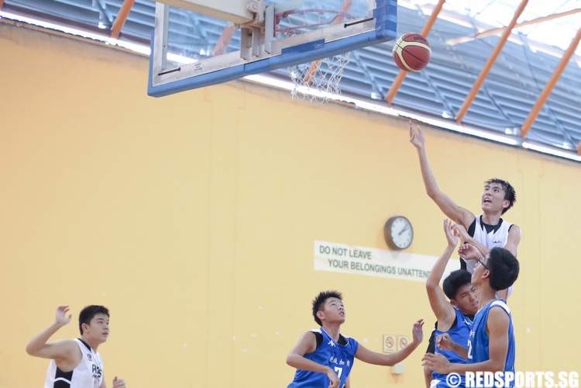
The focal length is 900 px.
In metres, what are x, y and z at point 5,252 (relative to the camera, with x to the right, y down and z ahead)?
(-2.29, 0.47, 7.25)

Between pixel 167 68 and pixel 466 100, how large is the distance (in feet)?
16.5

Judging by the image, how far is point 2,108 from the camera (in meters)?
7.44

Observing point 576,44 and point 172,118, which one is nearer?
point 172,118

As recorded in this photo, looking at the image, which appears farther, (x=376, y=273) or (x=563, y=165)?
(x=563, y=165)

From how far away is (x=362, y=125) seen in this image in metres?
9.82

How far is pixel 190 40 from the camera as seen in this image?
658 cm

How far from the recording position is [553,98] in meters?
11.8

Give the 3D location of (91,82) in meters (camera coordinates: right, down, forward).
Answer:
(-1.76, -0.98, 7.96)

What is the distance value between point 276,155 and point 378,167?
1.38 m

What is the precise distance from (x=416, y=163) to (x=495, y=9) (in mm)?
2363

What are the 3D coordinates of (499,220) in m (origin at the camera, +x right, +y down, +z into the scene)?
(1.41, 0.18, 6.07)

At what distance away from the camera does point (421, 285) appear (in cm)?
995

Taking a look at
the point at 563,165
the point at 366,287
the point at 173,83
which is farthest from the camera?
the point at 563,165

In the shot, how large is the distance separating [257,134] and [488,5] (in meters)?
3.90

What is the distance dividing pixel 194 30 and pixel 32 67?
1876mm

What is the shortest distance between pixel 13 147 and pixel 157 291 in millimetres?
1765

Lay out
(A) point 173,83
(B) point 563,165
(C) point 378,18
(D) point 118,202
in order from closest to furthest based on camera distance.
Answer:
(C) point 378,18 < (A) point 173,83 < (D) point 118,202 < (B) point 563,165

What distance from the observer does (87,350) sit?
6469mm

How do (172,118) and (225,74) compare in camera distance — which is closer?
(225,74)

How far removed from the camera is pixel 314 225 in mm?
9219

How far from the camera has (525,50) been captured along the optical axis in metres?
11.6

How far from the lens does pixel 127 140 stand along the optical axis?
8086 millimetres
